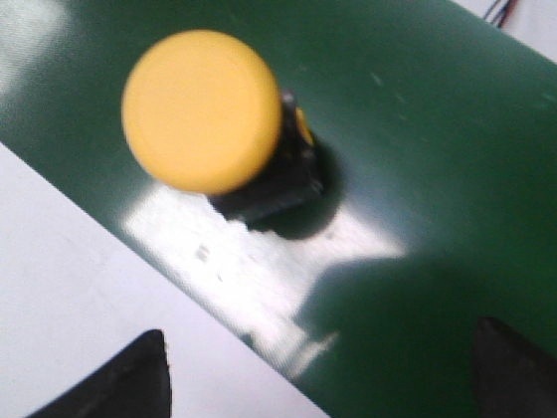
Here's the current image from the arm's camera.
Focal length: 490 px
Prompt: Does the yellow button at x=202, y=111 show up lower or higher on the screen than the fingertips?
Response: higher

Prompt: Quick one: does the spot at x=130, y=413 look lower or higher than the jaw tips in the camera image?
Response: lower

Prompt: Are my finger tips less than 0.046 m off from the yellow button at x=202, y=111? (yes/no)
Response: no

